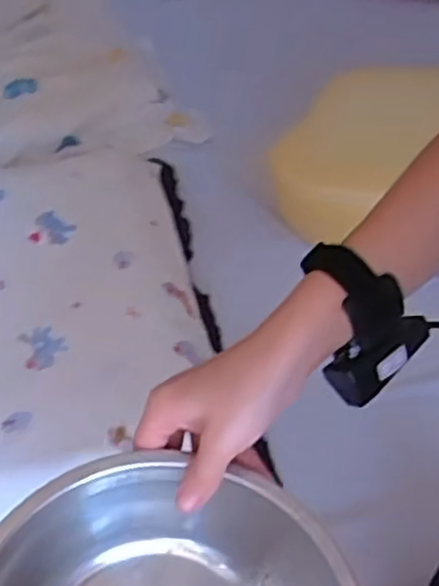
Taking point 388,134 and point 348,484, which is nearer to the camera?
point 348,484

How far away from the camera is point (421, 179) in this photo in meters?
0.43

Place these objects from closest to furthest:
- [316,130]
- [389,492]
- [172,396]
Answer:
[172,396] < [389,492] < [316,130]

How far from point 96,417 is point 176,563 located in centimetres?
44.0

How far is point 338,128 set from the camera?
1.08 metres

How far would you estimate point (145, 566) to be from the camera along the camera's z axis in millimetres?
467

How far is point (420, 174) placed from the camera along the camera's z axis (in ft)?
1.42

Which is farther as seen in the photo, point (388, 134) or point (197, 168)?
point (197, 168)

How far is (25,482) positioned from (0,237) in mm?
449

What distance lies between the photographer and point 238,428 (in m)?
0.41

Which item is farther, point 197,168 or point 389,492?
point 197,168

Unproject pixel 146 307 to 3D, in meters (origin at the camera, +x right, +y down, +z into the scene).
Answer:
(-0.102, 0.021, 1.020)

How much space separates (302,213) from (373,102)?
0.21 metres

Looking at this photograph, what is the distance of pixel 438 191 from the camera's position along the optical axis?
430 millimetres

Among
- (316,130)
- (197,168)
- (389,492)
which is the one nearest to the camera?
(389,492)

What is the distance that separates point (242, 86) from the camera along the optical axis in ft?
6.34

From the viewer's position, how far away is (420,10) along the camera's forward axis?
1.77 metres

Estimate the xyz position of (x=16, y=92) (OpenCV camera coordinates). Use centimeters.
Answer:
(-39.7, -39.1, 146.1)

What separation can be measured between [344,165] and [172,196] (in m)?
0.36

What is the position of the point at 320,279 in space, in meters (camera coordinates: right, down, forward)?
(0.059, -0.008, 0.427)

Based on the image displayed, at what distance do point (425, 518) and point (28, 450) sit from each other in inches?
19.51

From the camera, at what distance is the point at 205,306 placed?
3.725 feet

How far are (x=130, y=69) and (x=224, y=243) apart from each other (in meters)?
0.47
